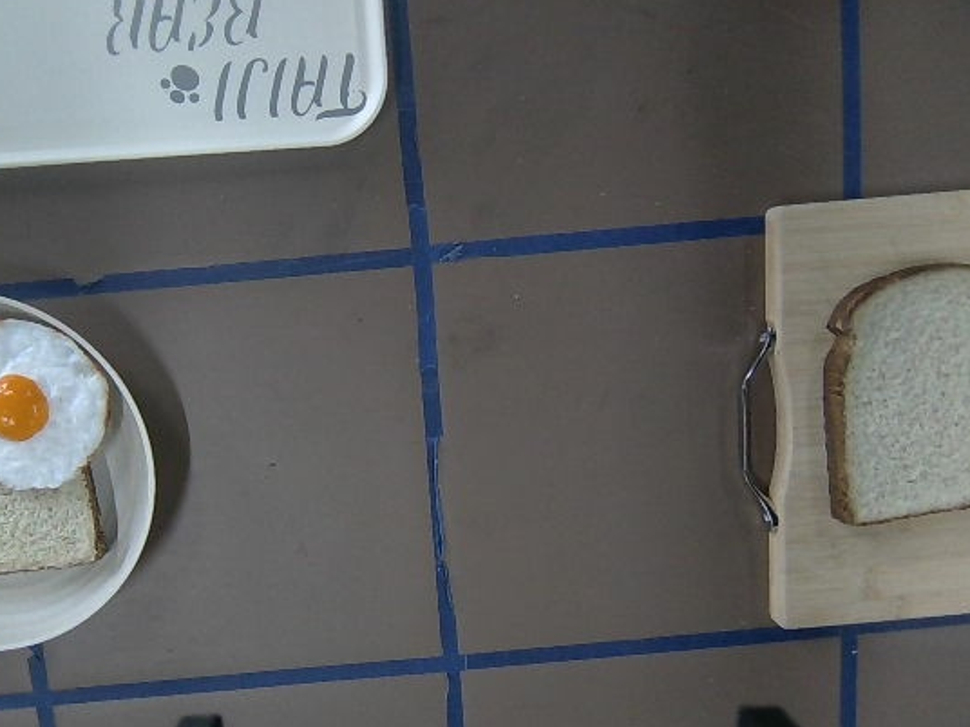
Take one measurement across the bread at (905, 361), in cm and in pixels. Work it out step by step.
Actual span: about 13.3 cm
Endpoints: (905, 270), (905, 516)
Span in the image = 516 - 270 = 246 px
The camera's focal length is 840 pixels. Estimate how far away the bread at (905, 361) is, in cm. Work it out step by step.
Distance = focal length * actual span / span in the image = 840 * 13.3 / 246 = 45.4 cm
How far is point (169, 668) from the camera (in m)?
0.499
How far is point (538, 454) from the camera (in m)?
0.480
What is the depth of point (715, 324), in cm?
46.9
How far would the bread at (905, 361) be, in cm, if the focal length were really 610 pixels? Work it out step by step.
Distance = focal length * actual span / span in the image = 610 * 13.3 / 246 = 33.0 cm
